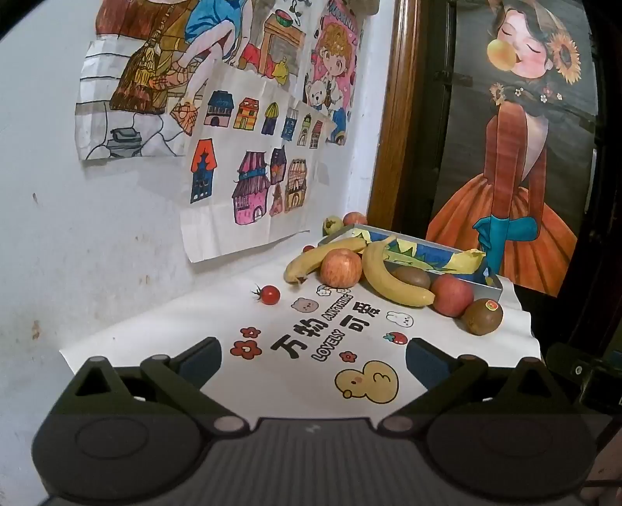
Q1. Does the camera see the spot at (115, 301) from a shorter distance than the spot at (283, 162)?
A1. Yes

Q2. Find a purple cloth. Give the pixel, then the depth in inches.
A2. I can't find the purple cloth in this picture.

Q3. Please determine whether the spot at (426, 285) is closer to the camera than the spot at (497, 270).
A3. Yes

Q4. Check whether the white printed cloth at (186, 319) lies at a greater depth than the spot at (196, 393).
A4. Yes

